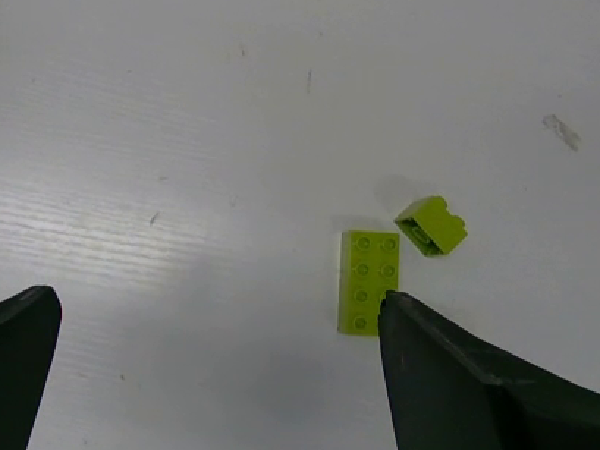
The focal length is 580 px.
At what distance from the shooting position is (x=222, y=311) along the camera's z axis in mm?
353

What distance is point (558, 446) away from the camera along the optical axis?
0.214ft

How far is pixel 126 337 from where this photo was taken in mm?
341

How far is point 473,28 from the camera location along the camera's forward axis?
402mm

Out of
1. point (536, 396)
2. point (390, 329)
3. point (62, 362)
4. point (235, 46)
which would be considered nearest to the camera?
point (536, 396)

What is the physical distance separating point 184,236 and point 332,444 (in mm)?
159

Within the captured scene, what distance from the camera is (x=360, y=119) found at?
38.1 cm

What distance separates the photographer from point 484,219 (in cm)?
39.1

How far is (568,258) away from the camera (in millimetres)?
400

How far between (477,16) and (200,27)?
18.6cm

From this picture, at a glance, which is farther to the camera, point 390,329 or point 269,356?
point 269,356

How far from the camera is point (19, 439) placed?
11.8cm

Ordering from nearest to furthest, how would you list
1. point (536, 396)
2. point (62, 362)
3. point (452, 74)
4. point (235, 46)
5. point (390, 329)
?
point (536, 396)
point (390, 329)
point (62, 362)
point (235, 46)
point (452, 74)

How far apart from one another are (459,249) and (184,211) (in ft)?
0.588

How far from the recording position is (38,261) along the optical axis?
0.334 m

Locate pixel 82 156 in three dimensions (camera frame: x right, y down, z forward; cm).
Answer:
(-13.4, -4.3, 34.5)

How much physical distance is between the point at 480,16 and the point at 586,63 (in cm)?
8.0

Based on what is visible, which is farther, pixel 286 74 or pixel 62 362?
pixel 286 74

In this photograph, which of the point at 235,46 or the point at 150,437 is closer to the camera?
the point at 150,437

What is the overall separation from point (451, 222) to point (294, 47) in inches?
5.84

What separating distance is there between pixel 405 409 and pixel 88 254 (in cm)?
26.5

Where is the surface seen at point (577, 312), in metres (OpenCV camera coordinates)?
(0.180, 0.058, 0.397)

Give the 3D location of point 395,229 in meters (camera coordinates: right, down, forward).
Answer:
(0.060, 0.003, 0.379)
